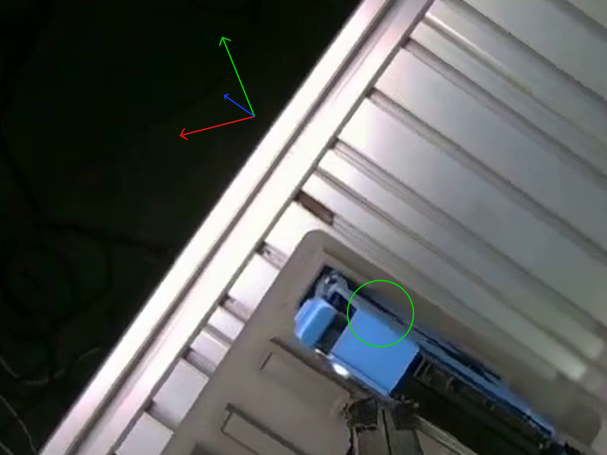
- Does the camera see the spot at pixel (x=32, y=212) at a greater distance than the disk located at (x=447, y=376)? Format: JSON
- {"result": true}
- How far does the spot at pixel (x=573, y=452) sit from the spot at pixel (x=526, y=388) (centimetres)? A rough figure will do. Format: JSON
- {"result_cm": 5}
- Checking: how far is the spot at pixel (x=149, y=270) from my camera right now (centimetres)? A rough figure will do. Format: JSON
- {"result_cm": 121}
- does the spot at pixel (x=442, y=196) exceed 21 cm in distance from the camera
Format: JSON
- {"result": true}
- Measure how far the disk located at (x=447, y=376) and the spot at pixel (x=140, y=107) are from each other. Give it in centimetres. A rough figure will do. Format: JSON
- {"result_cm": 110}
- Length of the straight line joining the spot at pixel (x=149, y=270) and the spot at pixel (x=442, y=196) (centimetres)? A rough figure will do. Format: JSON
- {"result_cm": 93}
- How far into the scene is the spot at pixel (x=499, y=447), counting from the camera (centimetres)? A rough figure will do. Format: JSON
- {"result_cm": 21}
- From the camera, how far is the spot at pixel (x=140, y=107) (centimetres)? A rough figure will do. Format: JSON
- {"result_cm": 121}
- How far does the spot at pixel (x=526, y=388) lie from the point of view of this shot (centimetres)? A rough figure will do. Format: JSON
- {"result_cm": 36}
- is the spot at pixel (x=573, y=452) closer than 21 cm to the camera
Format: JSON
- {"result": false}
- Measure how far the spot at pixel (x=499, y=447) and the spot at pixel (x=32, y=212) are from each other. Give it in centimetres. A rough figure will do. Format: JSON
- {"result_cm": 118}
